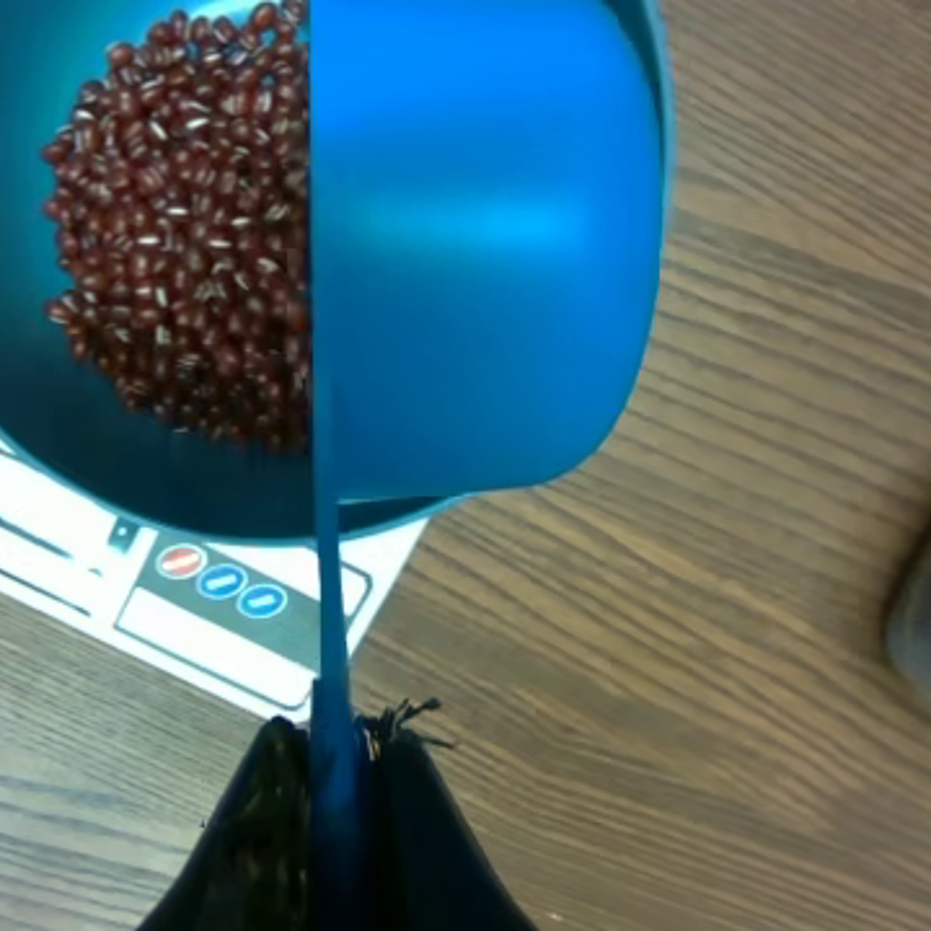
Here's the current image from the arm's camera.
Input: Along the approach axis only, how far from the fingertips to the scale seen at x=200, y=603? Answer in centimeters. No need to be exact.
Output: 15 cm.
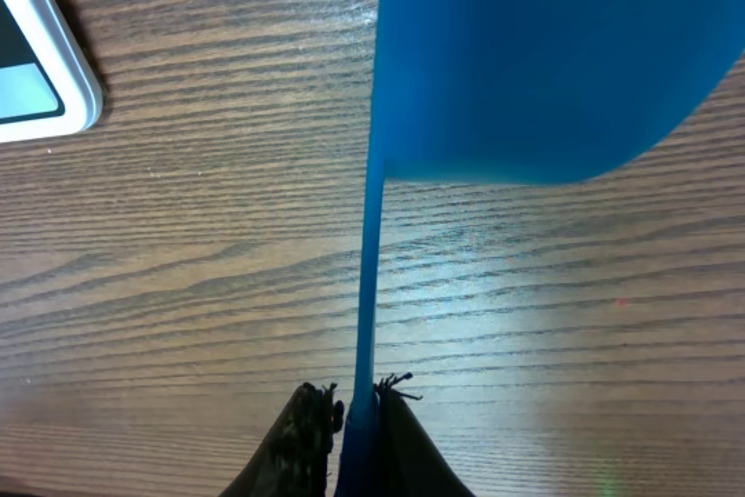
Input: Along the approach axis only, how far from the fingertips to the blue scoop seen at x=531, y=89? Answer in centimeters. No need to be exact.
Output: 6 cm.
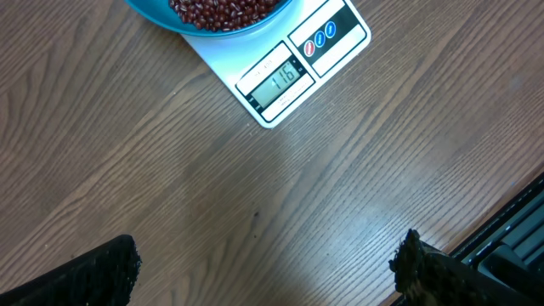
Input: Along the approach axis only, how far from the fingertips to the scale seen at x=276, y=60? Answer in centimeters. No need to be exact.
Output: 23 cm.
